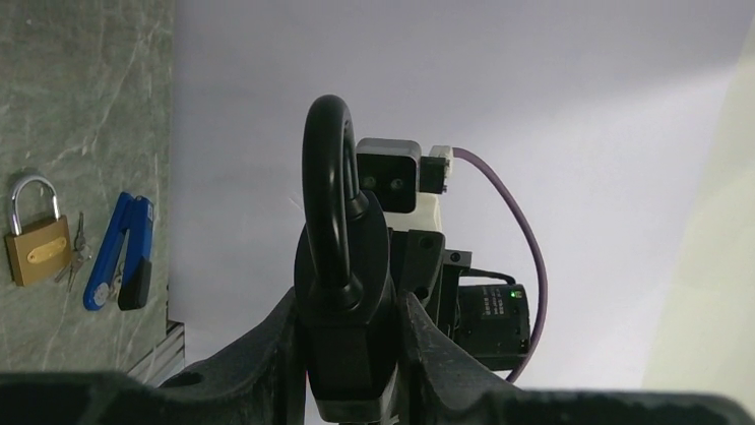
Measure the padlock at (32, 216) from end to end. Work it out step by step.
Actual span: about 10.0 cm
Edges: (24, 176), (46, 277)
Span in the image = sqrt((46 - 24)^2 + (277 - 176)^2) = 103 px
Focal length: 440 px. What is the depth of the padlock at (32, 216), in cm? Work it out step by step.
Depth = focal length * actual span / span in the image = 440 * 10.0 / 103 = 42.7 cm
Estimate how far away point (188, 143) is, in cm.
72.7
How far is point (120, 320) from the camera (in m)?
0.602
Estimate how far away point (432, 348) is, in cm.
9.5
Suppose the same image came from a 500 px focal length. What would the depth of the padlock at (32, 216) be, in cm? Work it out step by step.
Depth = focal length * actual span / span in the image = 500 * 10.0 / 103 = 48.5 cm
